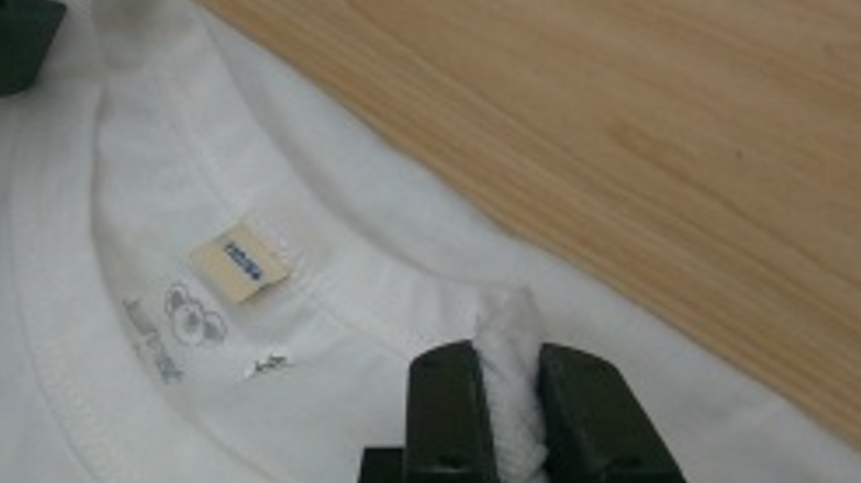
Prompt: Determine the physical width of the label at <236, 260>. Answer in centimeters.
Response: 1.2 cm

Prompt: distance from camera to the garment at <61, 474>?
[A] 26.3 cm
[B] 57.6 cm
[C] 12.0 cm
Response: C

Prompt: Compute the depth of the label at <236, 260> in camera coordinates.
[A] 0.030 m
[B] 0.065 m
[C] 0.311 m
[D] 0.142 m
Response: D

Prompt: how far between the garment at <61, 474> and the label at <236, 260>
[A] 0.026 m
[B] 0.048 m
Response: B

